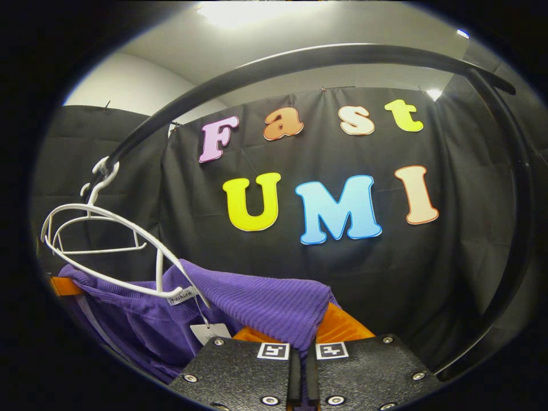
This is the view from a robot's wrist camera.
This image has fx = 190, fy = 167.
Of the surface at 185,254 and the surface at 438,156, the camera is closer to the surface at 438,156.
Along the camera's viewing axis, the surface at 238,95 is 2489 mm out.
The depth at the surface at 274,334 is 69 mm.
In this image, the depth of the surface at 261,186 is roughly 931 mm.
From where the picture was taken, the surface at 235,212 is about 941 mm away.
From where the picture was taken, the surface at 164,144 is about 1180 mm away.
